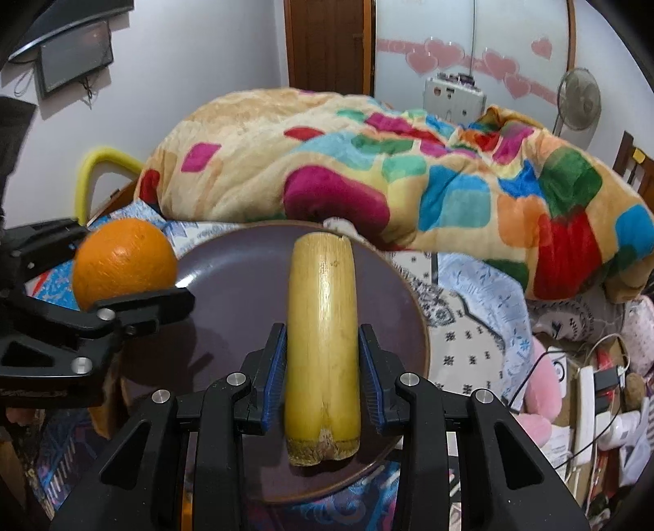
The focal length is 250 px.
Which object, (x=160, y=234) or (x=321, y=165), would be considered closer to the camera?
(x=160, y=234)

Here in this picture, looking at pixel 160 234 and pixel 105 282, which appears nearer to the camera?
pixel 105 282

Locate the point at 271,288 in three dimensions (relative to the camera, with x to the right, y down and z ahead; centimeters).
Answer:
(-3.4, 1.2, 17.7)

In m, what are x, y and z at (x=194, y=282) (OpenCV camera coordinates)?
(-0.097, 0.009, 0.179)

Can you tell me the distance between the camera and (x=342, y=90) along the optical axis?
6.517ft

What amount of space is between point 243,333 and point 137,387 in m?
0.081

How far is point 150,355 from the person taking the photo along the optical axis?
132mm

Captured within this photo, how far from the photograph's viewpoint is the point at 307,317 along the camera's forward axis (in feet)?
0.340

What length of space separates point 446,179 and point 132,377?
461 millimetres

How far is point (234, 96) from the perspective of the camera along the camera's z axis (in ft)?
1.943

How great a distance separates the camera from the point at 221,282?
18.2cm

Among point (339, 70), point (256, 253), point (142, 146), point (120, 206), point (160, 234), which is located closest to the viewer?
point (160, 234)

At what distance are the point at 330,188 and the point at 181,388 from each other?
277mm

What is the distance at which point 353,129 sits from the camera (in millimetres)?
567

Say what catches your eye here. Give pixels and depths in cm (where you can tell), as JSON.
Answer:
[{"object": "power strip", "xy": [584, 408]}, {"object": "plate", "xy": [237, 286], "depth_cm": 17.9}]

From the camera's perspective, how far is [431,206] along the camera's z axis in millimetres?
351

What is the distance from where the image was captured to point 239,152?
1.416ft

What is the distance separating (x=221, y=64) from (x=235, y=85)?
0.856ft
